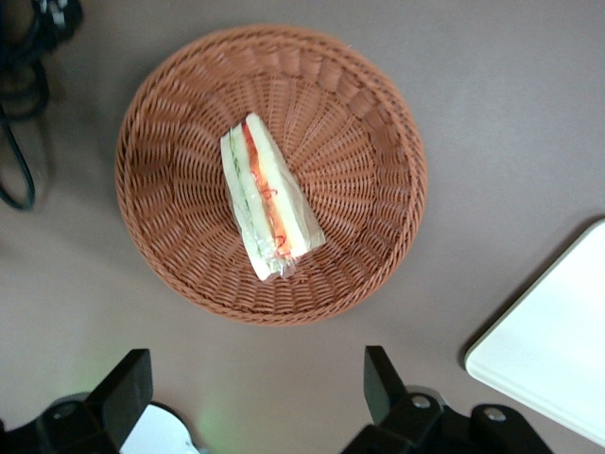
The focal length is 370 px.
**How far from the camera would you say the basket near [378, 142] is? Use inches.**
14.2 in

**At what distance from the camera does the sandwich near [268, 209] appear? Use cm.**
30.8 cm

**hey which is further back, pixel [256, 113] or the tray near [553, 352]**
the tray near [553, 352]

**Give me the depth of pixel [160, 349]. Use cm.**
48.7 cm

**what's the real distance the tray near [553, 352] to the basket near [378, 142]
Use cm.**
37.9 cm

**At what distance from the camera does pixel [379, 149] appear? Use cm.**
36.5 cm

